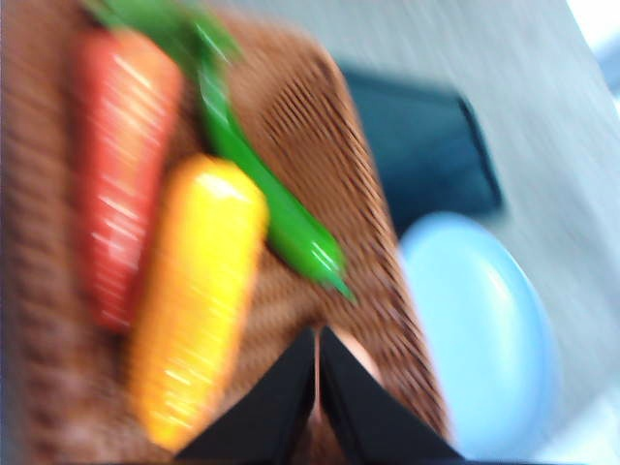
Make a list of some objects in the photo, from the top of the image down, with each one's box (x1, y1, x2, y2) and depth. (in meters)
brown wicker basket: [2, 0, 446, 464], 0.160 m
green chili pepper: [84, 0, 355, 300], 0.245 m
red chili pepper: [77, 30, 182, 331], 0.205 m
yellow toy corn: [128, 155, 267, 451], 0.195 m
light blue plate: [401, 213, 559, 460], 0.404 m

